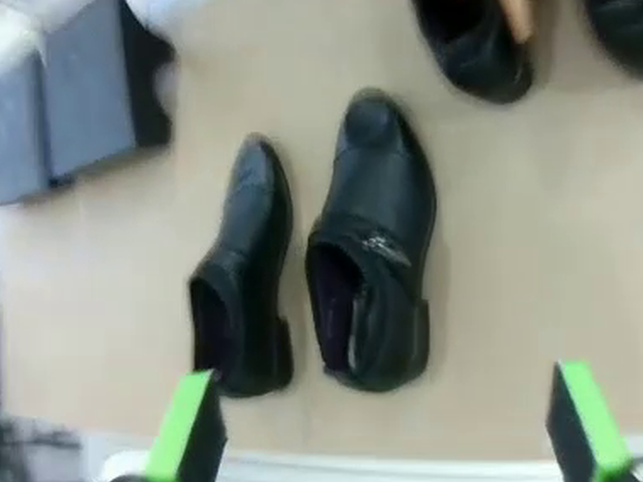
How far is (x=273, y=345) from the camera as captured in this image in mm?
593

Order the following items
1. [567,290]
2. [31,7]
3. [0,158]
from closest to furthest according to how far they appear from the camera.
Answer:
[567,290] → [0,158] → [31,7]

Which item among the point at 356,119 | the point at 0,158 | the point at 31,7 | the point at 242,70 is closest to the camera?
the point at 356,119

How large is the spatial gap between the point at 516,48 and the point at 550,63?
1.79 inches

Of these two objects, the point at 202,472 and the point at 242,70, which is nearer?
the point at 202,472

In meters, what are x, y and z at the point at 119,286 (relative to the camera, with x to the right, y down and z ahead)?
(-0.277, 0.064, 0.813)

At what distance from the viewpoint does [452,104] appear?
53.4cm

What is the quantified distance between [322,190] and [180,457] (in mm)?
509

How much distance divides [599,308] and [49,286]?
82.7 centimetres

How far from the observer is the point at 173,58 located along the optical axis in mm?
800

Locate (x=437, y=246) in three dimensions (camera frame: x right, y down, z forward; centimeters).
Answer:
(10.1, 0.5, 52.9)

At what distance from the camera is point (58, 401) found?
89.3 centimetres

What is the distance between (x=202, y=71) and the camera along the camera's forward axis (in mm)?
757

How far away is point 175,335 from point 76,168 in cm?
27.7

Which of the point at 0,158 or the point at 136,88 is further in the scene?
the point at 0,158

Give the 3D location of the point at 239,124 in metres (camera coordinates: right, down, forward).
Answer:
(-0.096, -0.134, 0.701)

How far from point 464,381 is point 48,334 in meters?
0.71

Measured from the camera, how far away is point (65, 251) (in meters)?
0.92

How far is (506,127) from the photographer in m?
0.50

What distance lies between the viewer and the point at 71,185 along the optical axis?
3.044ft

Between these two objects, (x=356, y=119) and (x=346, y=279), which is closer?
(x=346, y=279)

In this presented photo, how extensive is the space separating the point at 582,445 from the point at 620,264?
366 mm

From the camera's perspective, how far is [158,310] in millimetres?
754
